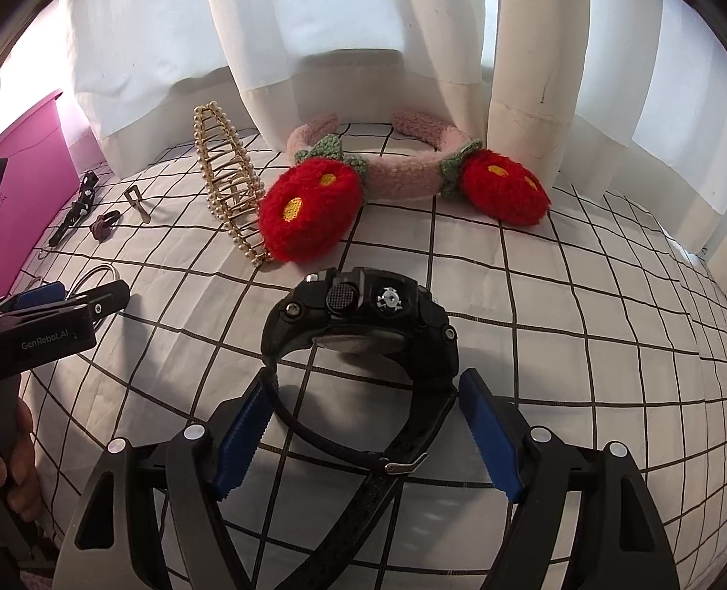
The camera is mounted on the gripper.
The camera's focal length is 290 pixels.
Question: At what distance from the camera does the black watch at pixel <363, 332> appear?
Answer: 8.8cm

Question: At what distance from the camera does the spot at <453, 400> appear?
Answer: 9.9cm

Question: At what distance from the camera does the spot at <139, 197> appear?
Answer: 22.1cm

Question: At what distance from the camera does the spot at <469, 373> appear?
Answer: 10.5cm

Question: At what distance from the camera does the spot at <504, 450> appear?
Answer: 6.7cm

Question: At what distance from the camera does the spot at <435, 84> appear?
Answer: 19.3cm

